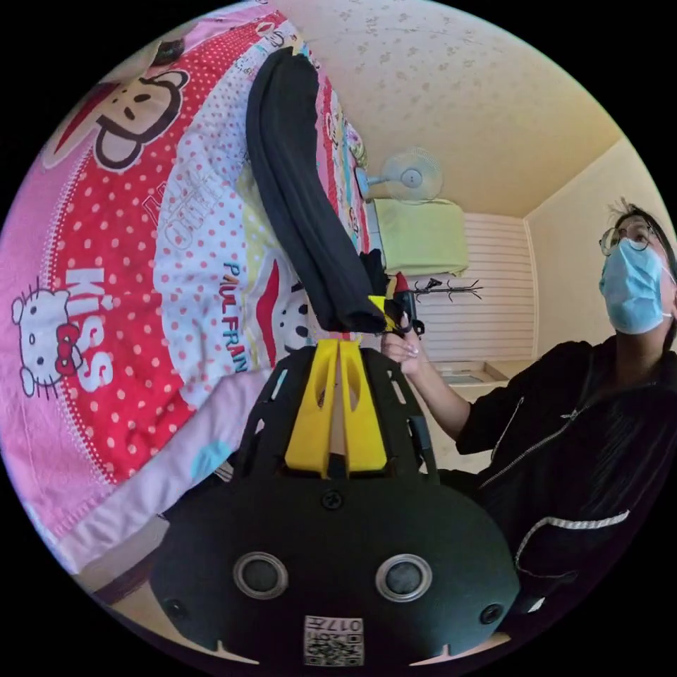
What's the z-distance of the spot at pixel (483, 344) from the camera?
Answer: 224.6 centimeters
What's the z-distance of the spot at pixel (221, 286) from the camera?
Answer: 23.3 centimeters
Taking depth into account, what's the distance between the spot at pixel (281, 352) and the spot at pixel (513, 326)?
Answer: 301.7 centimeters
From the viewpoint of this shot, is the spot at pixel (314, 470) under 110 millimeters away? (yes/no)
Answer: yes
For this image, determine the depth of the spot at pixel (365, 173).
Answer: 113.7 centimeters
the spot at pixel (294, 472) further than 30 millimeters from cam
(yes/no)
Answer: yes
